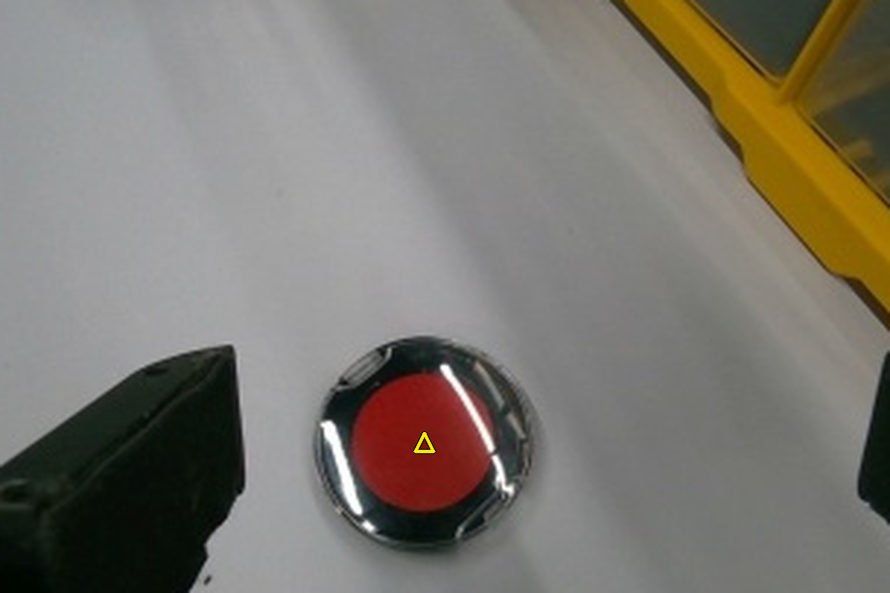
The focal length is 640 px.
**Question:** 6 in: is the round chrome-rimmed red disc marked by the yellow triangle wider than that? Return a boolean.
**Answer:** False

